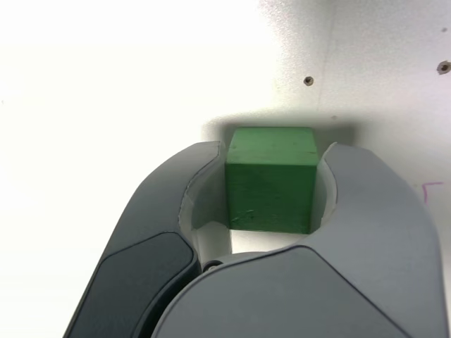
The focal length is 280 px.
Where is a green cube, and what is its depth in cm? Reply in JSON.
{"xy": [270, 178], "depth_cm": 11.1}
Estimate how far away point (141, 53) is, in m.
0.131
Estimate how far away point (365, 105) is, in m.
0.126
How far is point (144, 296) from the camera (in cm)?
6.0
